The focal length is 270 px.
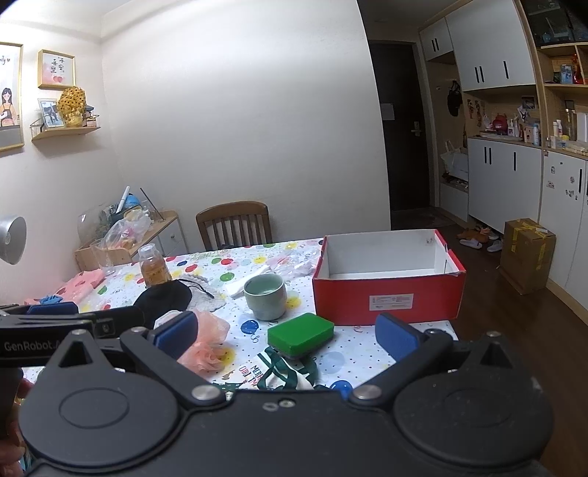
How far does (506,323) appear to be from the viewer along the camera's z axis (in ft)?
3.919

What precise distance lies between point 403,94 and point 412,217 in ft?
4.784

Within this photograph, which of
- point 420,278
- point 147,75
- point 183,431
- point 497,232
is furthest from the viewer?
point 497,232

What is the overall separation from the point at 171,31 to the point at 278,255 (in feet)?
4.830

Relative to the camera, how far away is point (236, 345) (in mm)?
499

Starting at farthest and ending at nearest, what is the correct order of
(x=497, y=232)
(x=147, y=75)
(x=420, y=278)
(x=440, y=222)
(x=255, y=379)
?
(x=440, y=222) > (x=497, y=232) > (x=147, y=75) > (x=420, y=278) > (x=255, y=379)

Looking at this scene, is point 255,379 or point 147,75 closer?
point 255,379

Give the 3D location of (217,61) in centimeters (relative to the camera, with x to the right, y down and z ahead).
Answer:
(-39.3, -104.1, 120.7)

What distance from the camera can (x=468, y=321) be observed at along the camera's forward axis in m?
1.323

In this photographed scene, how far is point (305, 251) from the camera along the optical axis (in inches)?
32.96

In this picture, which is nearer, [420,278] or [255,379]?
[255,379]

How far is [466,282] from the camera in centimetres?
166.2

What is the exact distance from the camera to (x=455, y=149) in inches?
101.12

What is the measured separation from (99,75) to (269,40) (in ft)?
3.562

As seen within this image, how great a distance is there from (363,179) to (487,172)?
4.597ft

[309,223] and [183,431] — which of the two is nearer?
[183,431]

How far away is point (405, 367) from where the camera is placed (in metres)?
0.067

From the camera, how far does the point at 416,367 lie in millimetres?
66

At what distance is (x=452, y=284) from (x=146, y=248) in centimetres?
62.6

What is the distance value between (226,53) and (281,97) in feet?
1.370

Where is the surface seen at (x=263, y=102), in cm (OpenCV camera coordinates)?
(-13.7, -79.9, 131.7)

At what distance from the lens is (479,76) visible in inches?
59.87

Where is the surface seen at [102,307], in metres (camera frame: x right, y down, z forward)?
(-0.581, 0.177, 0.694)
